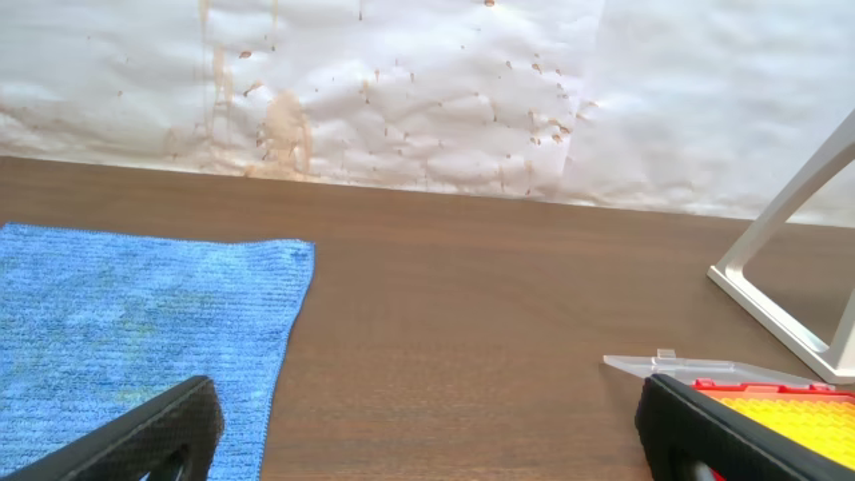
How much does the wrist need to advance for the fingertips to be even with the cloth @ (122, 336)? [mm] 167
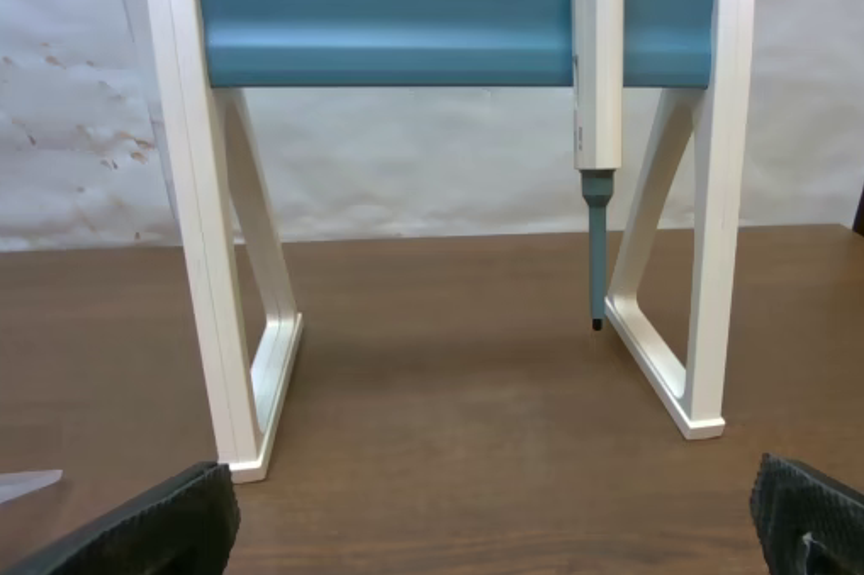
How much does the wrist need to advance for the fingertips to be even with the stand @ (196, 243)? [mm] 180
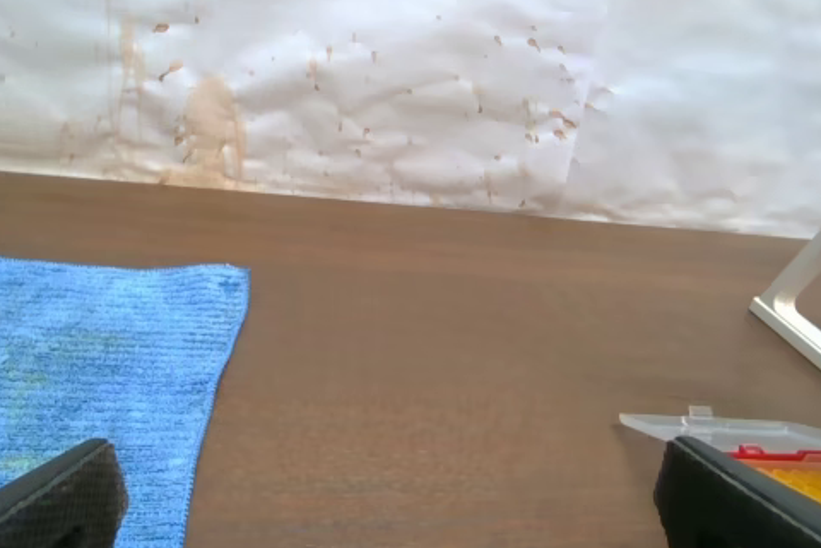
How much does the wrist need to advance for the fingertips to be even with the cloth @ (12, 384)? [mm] 172
